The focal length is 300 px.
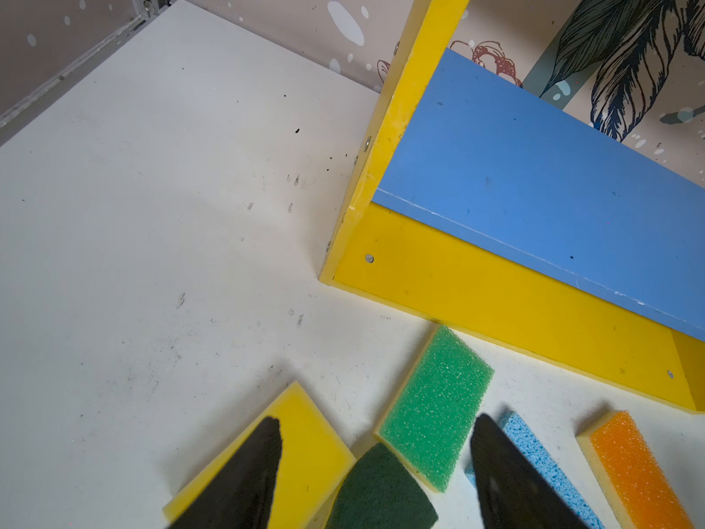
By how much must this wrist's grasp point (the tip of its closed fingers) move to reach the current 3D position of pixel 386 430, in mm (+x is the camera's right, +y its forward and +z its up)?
(21, 145, -76)

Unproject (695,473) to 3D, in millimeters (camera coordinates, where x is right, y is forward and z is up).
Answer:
(405, 324, -230)

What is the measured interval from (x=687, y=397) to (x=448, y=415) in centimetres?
36.1

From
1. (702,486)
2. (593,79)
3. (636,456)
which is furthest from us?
(593,79)

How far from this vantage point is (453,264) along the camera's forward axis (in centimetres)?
34.1

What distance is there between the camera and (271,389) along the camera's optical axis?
250 mm

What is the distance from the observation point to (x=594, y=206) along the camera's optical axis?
0.239m

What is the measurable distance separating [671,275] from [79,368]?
46.3 centimetres

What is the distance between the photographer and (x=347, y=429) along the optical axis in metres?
0.252

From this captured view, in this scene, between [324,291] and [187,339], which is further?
[324,291]

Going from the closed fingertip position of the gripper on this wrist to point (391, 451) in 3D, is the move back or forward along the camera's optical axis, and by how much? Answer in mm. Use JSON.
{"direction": "forward", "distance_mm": 144}

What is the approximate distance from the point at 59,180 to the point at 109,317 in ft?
0.429

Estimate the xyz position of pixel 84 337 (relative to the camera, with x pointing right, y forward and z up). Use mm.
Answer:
(-195, 235, -50)

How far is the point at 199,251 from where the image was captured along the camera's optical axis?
28.3cm

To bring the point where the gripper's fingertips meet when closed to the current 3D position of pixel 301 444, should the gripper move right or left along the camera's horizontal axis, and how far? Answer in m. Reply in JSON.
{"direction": "left", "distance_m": 0.041}

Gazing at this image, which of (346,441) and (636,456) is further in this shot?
(636,456)

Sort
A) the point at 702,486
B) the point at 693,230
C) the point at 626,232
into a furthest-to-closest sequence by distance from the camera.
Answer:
the point at 702,486, the point at 693,230, the point at 626,232

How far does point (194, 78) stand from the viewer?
0.369 m

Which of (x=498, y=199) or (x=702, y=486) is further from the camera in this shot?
(x=702, y=486)

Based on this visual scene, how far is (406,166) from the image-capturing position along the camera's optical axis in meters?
0.195

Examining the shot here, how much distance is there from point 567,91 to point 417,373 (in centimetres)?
47.3

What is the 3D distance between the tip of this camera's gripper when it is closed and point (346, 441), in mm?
176

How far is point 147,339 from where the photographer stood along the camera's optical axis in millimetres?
244

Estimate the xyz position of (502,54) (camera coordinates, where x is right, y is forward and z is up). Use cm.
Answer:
(22.3, 41.8, 29.0)

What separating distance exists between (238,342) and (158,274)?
0.087 meters

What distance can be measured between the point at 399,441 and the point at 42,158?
0.383 meters

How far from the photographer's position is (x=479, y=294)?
332 millimetres
